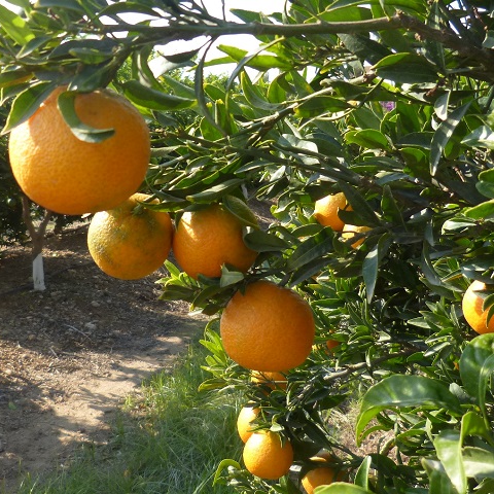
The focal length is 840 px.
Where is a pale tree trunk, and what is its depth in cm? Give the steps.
Position in the image: (36, 243)
Edges: (26, 197), (40, 290)
Apparent size = √((40 - 26)² + (290 - 197)²) = 94 px
Physical size ≈ 47.6 cm
Distance = focal length · physical size / apparent size = 840 · 47.6 / 94 = 425.4 cm
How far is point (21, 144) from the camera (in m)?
0.562
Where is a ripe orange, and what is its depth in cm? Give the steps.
Position in the image: (78, 160)
Edges: (12, 170), (148, 139)
Apparent size = √((148 - 12)² + (170 - 139)²) = 139 px
Physical size ≈ 9.1 cm
Distance = focal length · physical size / apparent size = 840 · 9.1 / 139 = 55.0 cm
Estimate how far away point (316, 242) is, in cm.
74.6
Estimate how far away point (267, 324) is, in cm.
72.8
